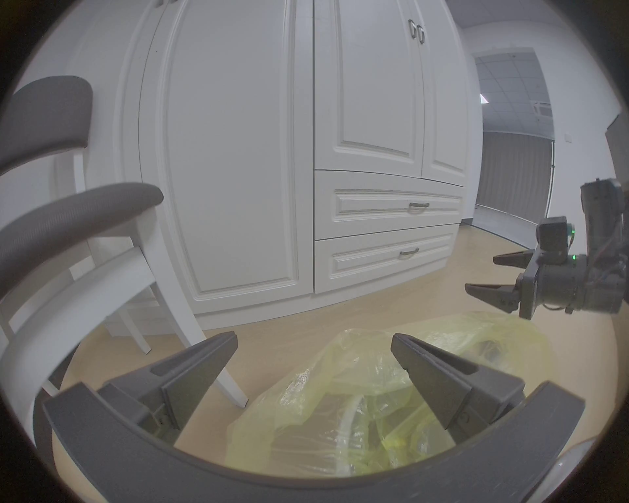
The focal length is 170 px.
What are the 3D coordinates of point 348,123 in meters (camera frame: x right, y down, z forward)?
(0.085, -0.321, 0.359)

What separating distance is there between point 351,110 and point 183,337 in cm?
56.4

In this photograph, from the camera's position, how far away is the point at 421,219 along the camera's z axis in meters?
0.574

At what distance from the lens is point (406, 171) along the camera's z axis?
47.2 centimetres

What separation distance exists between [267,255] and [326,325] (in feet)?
0.946

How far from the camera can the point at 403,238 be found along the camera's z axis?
57.9 centimetres

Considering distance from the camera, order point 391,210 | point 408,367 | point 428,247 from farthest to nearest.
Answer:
point 428,247, point 391,210, point 408,367

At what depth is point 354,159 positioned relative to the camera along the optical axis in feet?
1.325

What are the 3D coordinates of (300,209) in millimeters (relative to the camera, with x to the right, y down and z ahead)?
(-35, -105, 411)

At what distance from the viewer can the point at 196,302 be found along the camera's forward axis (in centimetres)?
40.7

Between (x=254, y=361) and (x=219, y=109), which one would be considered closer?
(x=219, y=109)

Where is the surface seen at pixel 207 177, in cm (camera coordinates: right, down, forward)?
(-23.0, -16.0, 30.9)

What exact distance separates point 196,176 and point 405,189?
58.2 cm

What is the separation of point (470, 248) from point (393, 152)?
4.016 ft

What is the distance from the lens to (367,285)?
619 millimetres

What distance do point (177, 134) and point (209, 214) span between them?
19.2 centimetres

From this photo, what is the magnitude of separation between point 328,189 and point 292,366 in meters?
0.463

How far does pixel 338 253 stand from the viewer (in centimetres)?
50.3

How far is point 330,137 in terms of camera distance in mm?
362

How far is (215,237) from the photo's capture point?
36.6 centimetres

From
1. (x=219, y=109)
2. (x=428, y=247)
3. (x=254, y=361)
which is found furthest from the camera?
(x=428, y=247)

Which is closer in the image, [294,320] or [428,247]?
[294,320]

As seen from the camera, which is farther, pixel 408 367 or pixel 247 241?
pixel 247 241
